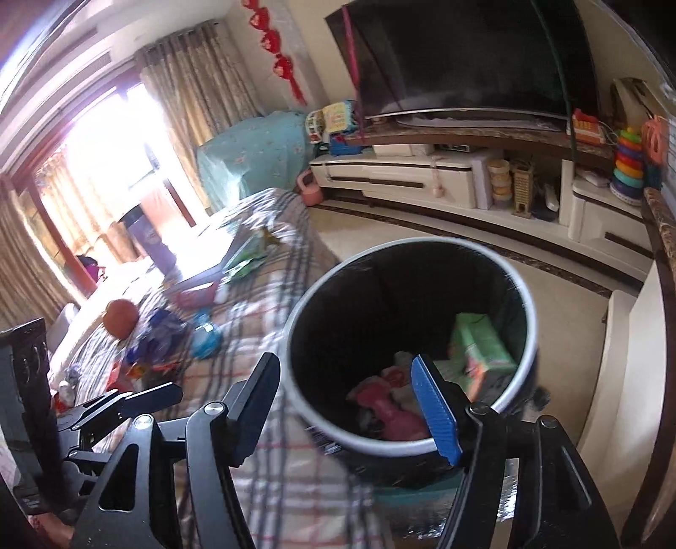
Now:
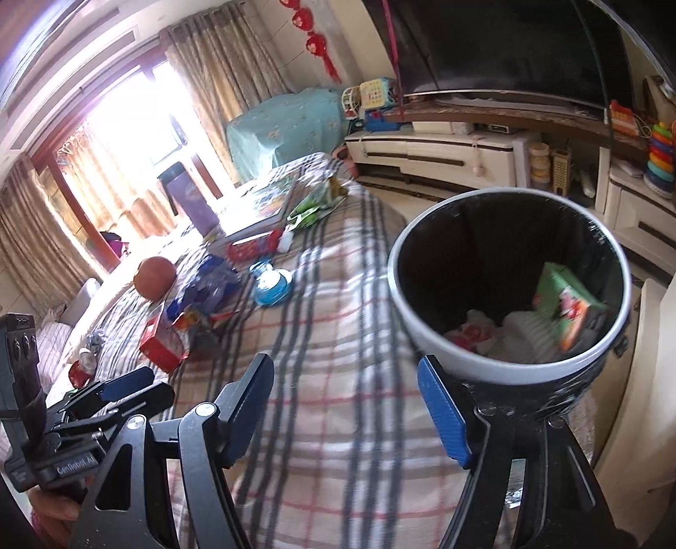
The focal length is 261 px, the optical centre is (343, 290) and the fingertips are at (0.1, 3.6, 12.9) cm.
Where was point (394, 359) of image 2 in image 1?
[282, 417]
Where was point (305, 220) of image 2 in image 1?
[239, 272]
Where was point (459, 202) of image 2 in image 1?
[371, 255]
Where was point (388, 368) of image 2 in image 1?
[277, 424]
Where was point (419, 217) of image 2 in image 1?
[325, 277]
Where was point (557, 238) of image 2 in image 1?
[477, 286]
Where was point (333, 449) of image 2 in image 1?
[239, 484]
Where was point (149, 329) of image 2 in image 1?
[114, 372]
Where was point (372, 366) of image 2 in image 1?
[267, 421]
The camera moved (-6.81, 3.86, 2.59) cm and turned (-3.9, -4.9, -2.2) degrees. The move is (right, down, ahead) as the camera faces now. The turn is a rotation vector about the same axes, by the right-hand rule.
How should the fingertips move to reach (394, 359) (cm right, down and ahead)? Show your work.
In image 1: (282, 417)
Lens distortion: too large to triangulate
Depth ≈ 16.3 cm
Right of the camera ≈ 3.3 cm
Down from the camera ≈ 4.5 cm
From the fingertips = (right, down, depth) − fingertips = (3.3, 4.5, 16.3) − (0.1, 3.6, 12.9) = (3.2, 0.9, 3.4) cm
Would closing now pinch that exact spot? no
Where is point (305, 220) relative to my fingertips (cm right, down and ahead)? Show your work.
In image 1: (239, 272)
Lens distortion: too large to triangulate
Depth ≈ 34.0 cm
Right of the camera ≈ -5.2 cm
Down from the camera ≈ -9.4 cm
From the fingertips = (right, down, depth) − fingertips = (-5.2, -9.4, 34.0) − (0.1, 3.6, 12.9) = (-5.3, -13.0, 21.1) cm
Would closing now pinch that exact spot? no
